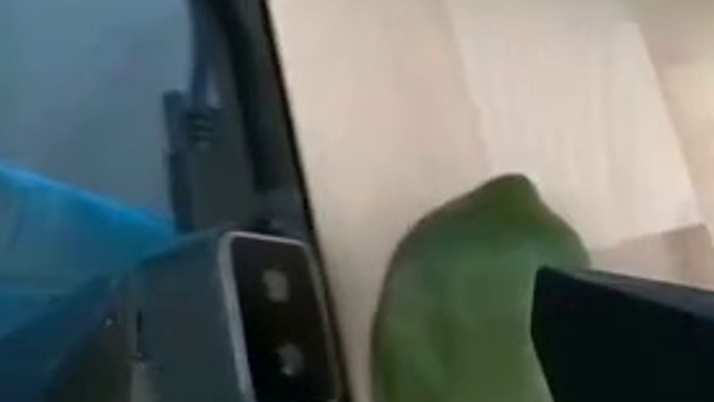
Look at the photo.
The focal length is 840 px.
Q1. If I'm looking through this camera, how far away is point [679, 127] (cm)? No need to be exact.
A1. Roughly 21cm from the viewpoint.

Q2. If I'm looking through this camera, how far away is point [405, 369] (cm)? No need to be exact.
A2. Roughly 18cm from the viewpoint.

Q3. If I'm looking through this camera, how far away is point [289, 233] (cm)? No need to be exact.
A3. Roughly 23cm from the viewpoint.

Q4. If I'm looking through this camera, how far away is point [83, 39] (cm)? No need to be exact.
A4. Roughly 131cm from the viewpoint.

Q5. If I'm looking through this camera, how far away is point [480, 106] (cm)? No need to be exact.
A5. Roughly 22cm from the viewpoint.

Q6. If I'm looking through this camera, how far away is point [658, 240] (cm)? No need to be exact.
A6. Roughly 20cm from the viewpoint.

